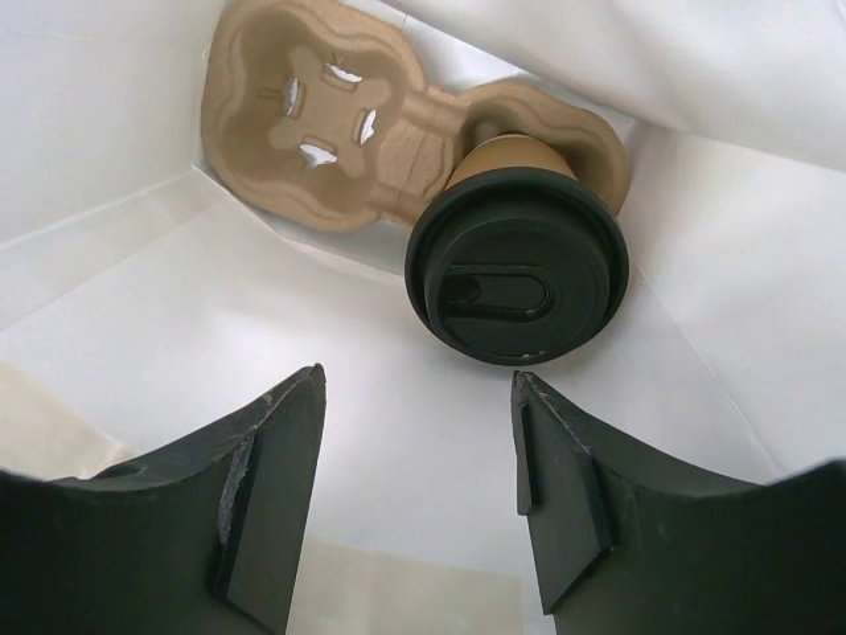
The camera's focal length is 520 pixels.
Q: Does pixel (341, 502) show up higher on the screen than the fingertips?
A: no
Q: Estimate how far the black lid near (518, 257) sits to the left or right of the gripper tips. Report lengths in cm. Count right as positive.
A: 3.8
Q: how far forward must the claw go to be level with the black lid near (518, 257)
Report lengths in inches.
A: 2.4
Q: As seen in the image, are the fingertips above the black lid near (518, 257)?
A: no
